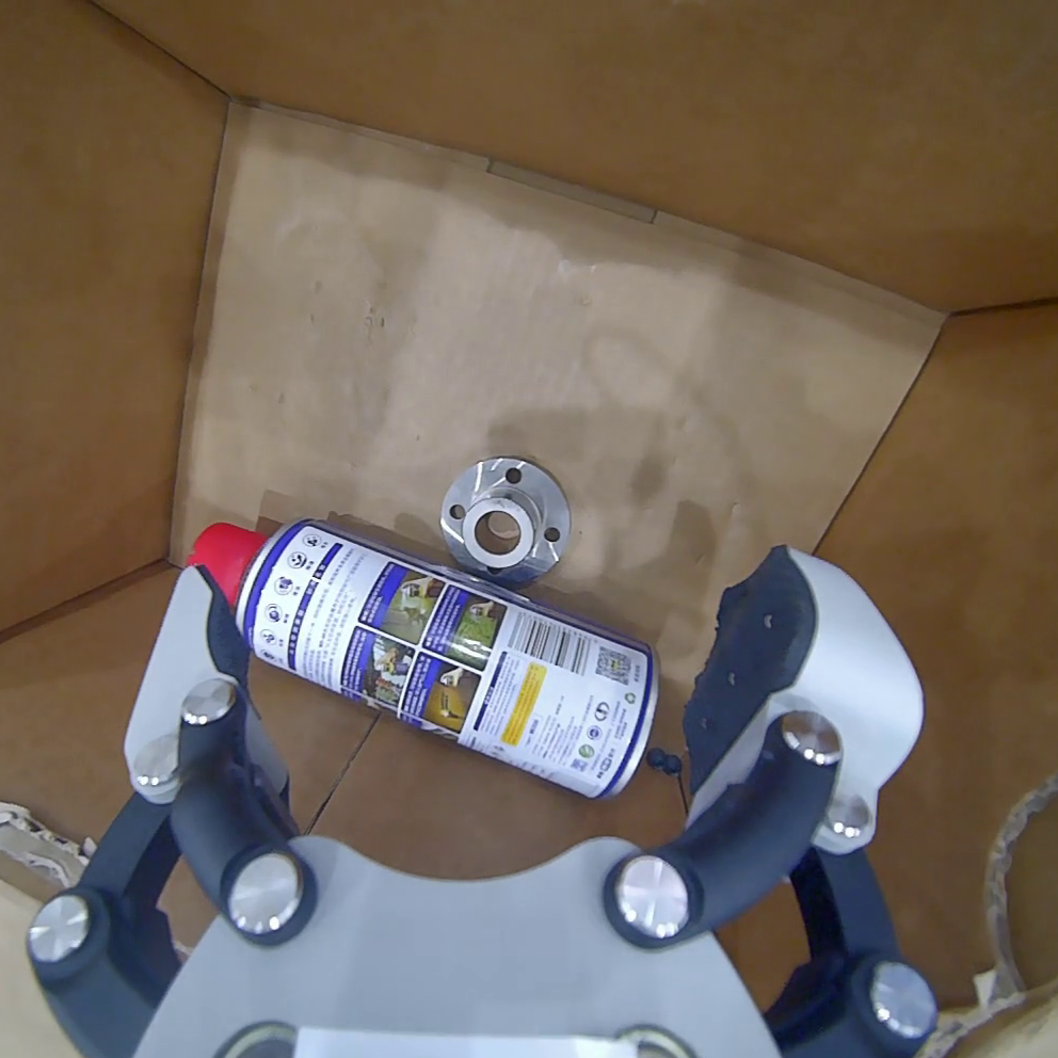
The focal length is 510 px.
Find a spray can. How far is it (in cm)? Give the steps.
Position in the image: (446, 656)
Opposite edges: (246, 572), (649, 734)
Apparent size = √((649 - 246)² + (734 - 572)²) = 434 px
Real size ≈ 15.9 cm
Depth = focal length × real size / apparent size = 510 × 15.9 / 434 = 18.7 cm
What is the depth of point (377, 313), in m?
0.210
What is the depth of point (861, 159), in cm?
10.3
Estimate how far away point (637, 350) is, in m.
0.195
